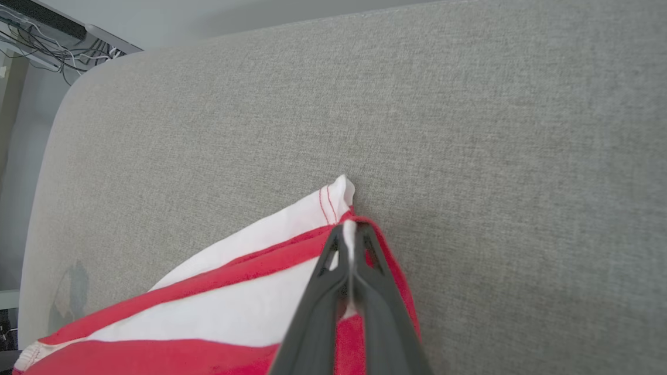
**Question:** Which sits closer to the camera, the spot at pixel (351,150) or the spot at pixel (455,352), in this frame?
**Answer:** spot at pixel (455,352)

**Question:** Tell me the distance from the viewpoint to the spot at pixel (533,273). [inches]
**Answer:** 4.3

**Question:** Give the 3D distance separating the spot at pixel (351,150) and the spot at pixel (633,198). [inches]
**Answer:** 4.8

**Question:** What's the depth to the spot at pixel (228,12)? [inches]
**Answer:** 23.0

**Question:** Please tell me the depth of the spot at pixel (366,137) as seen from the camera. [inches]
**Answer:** 6.3

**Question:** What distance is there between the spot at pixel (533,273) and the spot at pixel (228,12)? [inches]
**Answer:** 26.3

